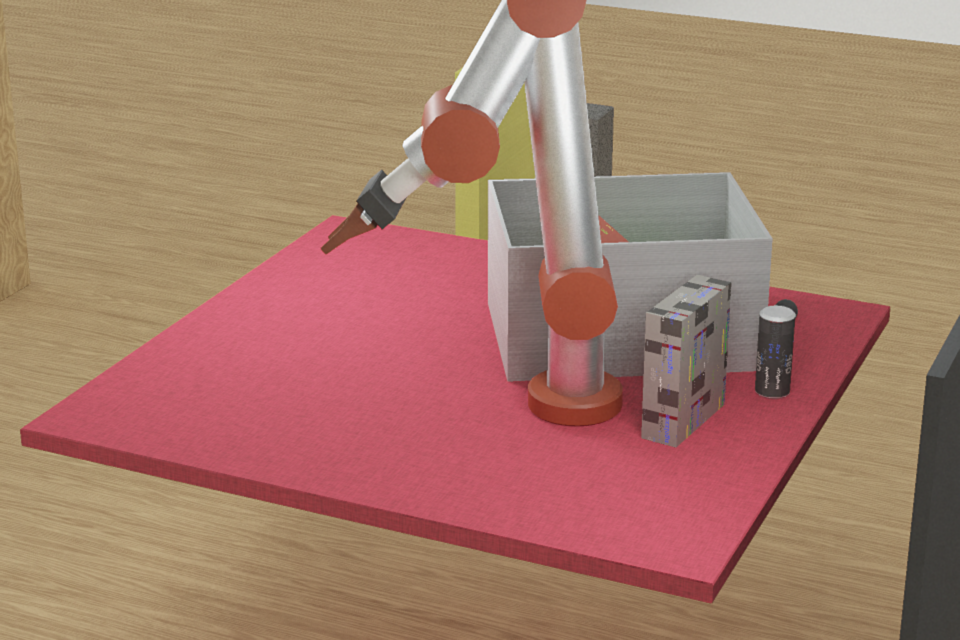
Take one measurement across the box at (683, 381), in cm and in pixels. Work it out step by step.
Actual size: about 23.7 cm
Endpoints: (680, 443), (689, 280)
Apparent size = sqrt((689 - 680)^2 + (443 - 280)^2) = 163 px
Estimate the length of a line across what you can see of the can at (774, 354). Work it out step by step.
Actual size: about 14.1 cm
Endpoints: (771, 398), (778, 306)
Apparent size = sqrt((778 - 771)^2 + (398 - 306)^2) = 92 px
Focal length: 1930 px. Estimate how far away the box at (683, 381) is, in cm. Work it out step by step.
Depth = focal length * actual size / apparent size = 1930 * 23.7 / 163 = 280.6 cm
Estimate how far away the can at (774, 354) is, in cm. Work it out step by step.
Depth = focal length * actual size / apparent size = 1930 * 14.1 / 92 = 295.8 cm
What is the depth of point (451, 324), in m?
3.16
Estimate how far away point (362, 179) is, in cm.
587.2
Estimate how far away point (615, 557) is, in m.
2.49
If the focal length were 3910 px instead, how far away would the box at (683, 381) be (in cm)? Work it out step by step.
Depth = focal length * actual size / apparent size = 3910 * 23.7 / 163 = 568.5 cm
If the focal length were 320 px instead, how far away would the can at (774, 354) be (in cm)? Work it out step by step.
Depth = focal length * actual size / apparent size = 320 * 14.1 / 92 = 49.0 cm
